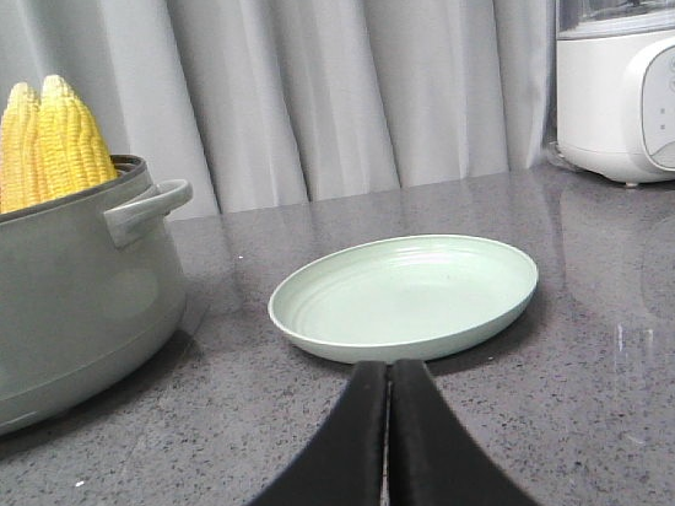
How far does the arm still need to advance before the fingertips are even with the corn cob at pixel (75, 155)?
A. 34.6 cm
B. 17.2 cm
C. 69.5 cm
A
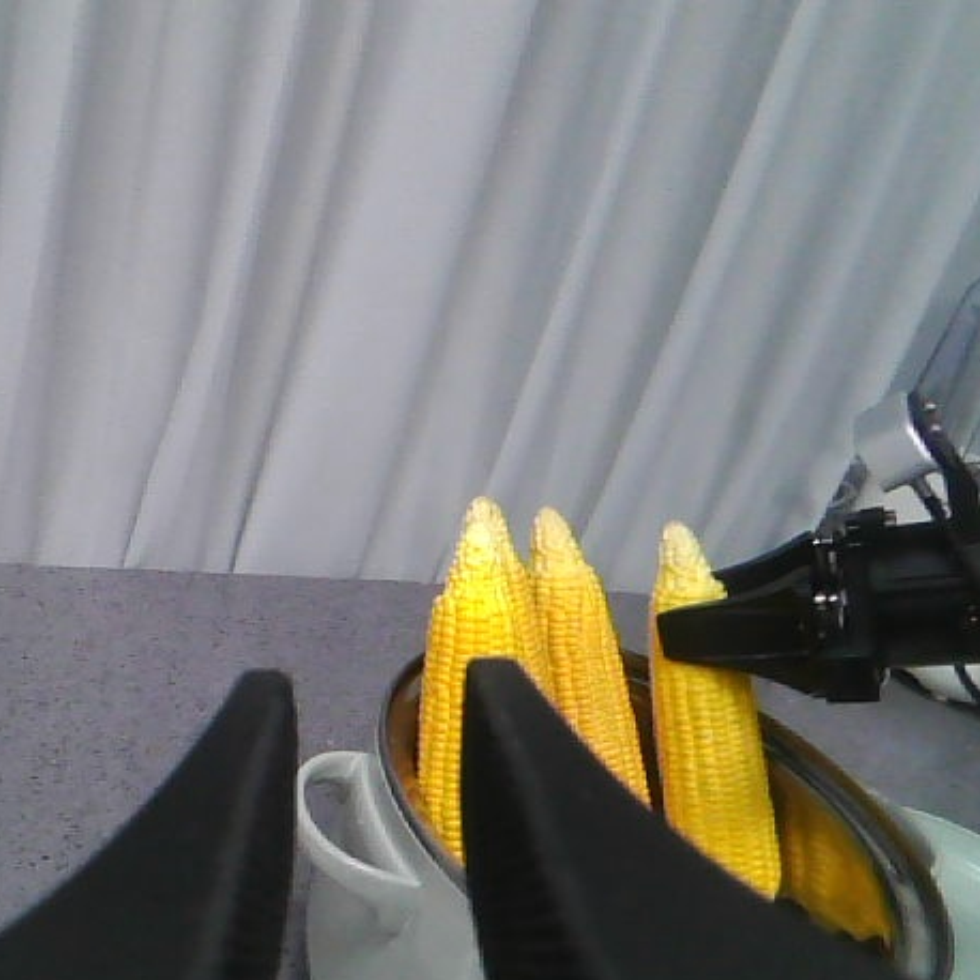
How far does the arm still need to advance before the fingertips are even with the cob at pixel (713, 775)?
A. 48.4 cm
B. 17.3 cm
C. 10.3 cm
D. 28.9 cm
D
